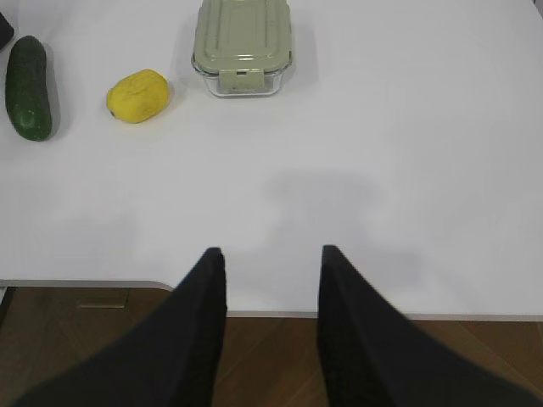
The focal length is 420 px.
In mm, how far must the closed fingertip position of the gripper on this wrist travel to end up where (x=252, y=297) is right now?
233

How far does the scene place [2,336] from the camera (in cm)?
122.2

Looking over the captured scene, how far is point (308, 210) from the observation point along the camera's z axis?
1.280 ft

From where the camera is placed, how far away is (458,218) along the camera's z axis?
1.256 feet

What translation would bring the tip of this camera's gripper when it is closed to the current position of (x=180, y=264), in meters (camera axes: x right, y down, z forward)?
(-0.080, 0.041, 0.241)

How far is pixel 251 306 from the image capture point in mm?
340

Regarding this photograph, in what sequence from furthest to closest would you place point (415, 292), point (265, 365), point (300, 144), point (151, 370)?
point (265, 365)
point (300, 144)
point (415, 292)
point (151, 370)

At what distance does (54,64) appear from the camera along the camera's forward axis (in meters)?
0.514

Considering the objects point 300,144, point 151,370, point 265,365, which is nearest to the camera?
point 151,370

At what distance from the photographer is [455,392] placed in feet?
0.189

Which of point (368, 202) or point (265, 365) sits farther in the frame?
point (265, 365)

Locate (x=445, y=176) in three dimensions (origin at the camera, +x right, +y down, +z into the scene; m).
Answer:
(0.168, -0.011, 0.409)

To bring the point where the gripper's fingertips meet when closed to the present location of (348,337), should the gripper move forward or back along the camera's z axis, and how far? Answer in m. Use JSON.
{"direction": "back", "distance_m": 0.040}

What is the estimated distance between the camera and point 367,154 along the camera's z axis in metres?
0.427

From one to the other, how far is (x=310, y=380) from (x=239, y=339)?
9.12 inches

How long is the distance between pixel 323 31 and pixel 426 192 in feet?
0.869

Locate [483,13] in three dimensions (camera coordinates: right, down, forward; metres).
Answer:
(0.279, -0.231, 0.558)

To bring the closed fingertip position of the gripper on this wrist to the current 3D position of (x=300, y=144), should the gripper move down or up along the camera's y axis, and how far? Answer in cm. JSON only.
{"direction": "up", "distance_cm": 7.1}

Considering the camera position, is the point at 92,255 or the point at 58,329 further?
the point at 58,329

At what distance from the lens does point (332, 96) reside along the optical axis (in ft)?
1.559

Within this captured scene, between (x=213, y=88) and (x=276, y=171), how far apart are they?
0.124 meters

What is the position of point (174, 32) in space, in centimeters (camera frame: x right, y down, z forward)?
(-12.9, -20.3, 54.7)

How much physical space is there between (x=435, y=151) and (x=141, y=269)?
30.7 cm

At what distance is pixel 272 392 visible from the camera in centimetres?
116.4

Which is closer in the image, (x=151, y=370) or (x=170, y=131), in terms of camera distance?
(x=151, y=370)

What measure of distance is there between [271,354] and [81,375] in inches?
48.92

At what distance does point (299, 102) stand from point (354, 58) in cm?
10.2
